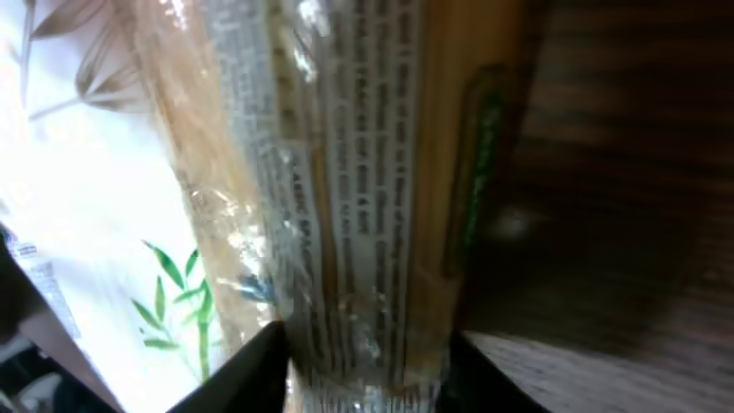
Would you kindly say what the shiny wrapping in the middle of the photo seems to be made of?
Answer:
It seems to be made of clear, thin plastic.
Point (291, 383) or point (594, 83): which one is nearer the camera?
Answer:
point (594, 83)
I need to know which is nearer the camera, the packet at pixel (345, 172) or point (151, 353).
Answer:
packet at pixel (345, 172)
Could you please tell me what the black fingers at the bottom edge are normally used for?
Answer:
Gripping and holding objects
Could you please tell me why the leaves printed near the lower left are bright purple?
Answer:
They're actually green, not purple.
